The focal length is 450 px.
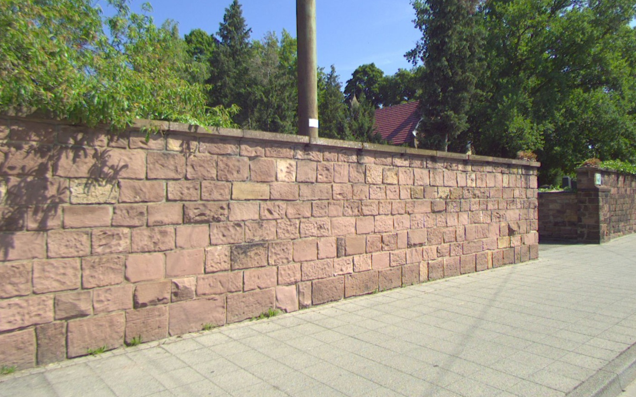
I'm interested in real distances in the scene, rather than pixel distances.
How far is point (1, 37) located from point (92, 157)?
1.04 meters

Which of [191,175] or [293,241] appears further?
[293,241]

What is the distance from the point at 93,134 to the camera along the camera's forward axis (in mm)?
3761

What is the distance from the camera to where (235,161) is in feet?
15.3

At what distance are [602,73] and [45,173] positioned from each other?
38.7 m

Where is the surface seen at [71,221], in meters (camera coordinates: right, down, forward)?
(-2.00, 0.18, 3.65)

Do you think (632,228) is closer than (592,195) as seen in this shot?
No

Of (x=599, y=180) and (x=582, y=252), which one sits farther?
(x=599, y=180)

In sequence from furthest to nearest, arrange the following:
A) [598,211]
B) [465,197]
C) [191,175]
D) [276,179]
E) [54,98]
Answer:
[598,211] > [465,197] > [276,179] > [191,175] > [54,98]

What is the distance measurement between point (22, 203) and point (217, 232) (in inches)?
66.4

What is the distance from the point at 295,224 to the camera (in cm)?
519

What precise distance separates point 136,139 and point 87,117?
1.84ft

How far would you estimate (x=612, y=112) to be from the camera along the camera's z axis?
1052 inches

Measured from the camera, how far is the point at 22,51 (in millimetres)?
3561

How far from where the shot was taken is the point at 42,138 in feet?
11.5

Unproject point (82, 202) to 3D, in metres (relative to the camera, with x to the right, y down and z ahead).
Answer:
(-1.94, 0.03, 3.70)

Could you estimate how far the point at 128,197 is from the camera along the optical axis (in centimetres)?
395

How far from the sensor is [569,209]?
44.5 ft

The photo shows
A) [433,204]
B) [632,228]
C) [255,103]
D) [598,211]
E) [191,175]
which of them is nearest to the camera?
[191,175]

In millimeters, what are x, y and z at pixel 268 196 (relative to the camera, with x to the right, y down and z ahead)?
(-546, -26, 4911)

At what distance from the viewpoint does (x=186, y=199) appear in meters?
4.31

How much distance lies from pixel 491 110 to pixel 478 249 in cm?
2120

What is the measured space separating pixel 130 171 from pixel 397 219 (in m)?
3.73
